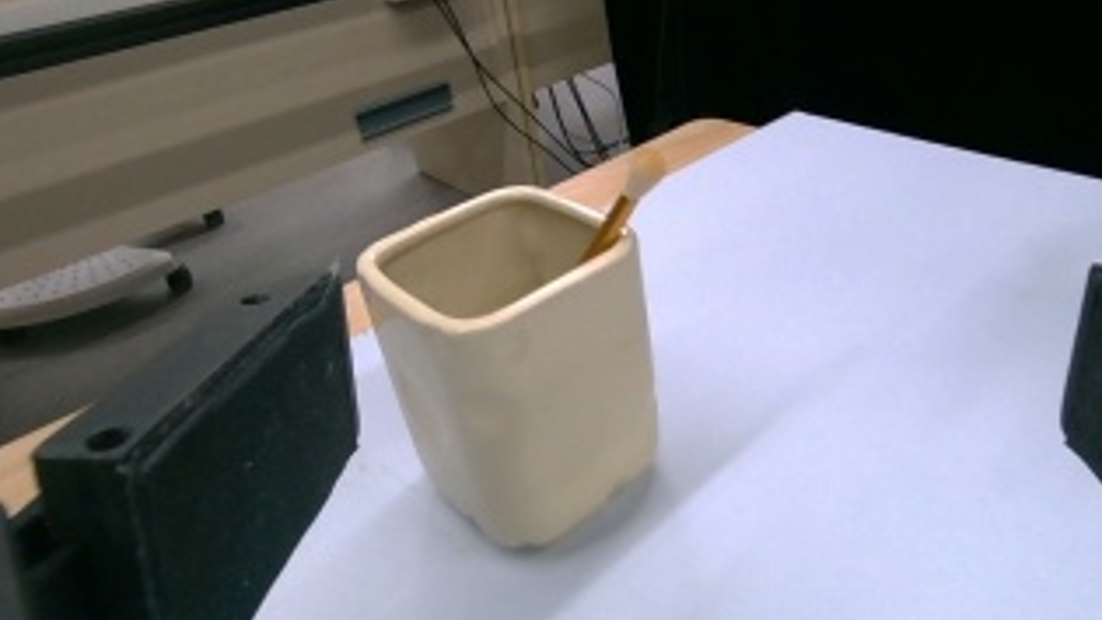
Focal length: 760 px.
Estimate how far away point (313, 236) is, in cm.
193.1
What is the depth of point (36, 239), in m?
1.20
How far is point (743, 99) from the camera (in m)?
1.64
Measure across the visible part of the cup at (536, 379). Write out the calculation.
Real size ≈ 12.9 cm
Edge pixels: (476, 197), (583, 519)
Size in the image = √((583 - 476)² + (519 - 197)²) = 339 px
